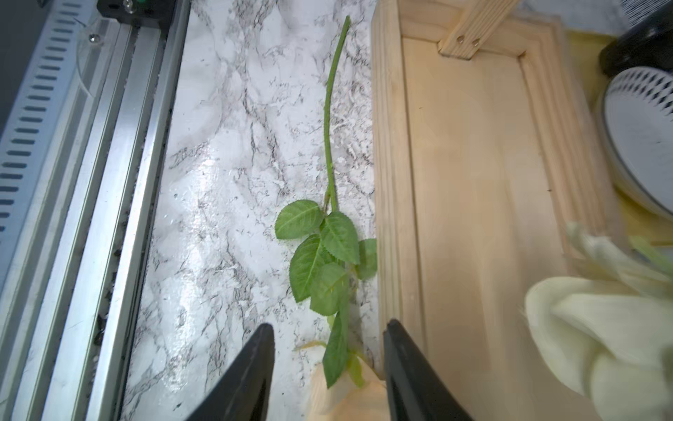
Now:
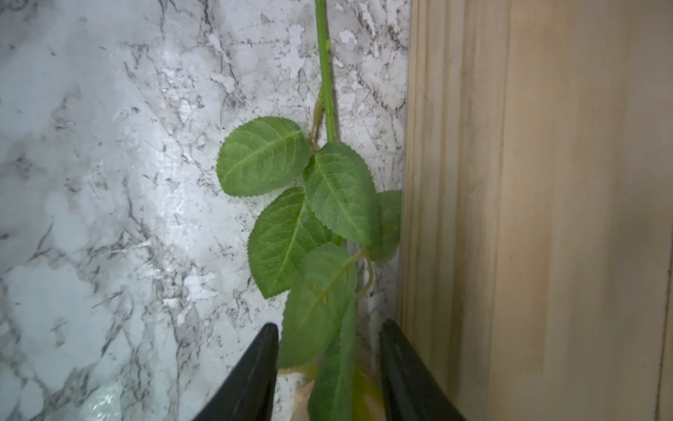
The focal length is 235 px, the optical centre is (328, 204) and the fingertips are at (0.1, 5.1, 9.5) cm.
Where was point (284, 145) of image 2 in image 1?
[310, 213]
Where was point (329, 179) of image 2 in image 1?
[333, 230]
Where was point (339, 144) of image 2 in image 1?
[338, 212]
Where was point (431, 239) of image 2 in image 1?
[390, 262]
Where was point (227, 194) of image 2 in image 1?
[278, 239]
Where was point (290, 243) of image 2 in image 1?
[312, 265]
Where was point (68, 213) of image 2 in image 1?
[197, 249]
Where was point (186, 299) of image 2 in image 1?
[251, 301]
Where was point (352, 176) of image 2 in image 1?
[345, 228]
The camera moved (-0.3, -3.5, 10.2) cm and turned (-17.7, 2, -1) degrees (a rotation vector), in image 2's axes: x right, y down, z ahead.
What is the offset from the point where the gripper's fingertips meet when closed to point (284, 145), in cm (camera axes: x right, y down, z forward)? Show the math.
In image 1: (310, 213)
Lens distortion: small
Without the rotation = (310, 213) rotated by (17.7, -2, 1) degrees = (301, 138)
Shift in x = 301 - 284 = 17 px
Pixels from centre = 301 - 328 = -27 px
Depth = (focal length × move right - pixels from centre × move ahead) / shift = (235 × (-0.3) - (-27) × 10.2) / 17 = (-70.5 - (-275.4)) / 17 = 204.9 / 17 = 12.1 cm
Right of the camera ≈ -2.2 cm
Down from the camera ≈ -2.8 cm
Offset = (right, down, depth) - fingertips = (-2.2, -2.8, 12.1) - (0.1, 5.1, 9.5) = (-2.3, -7.9, 2.6) cm
Between the fingers? no
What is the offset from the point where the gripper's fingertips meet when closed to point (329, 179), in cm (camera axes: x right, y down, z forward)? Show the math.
In image 1: (333, 230)
Lens distortion: small, but non-square pixels can throw off triangulation
Depth ≈ 11.8 cm
Right of the camera = (x - centre x) × depth / focal length = (329 - 328) × 11.8 / 235 = 0.1 cm
Down from the camera = (y - centre y) × depth / focal length = (179 - 204) × 11.8 / 235 = -1.3 cm
Offset = (right, down, depth) - fingertips = (0.1, -1.3, 11.8) - (0.1, 5.1, 9.5) = (0.0, -6.4, 2.3) cm
Between the fingers? no
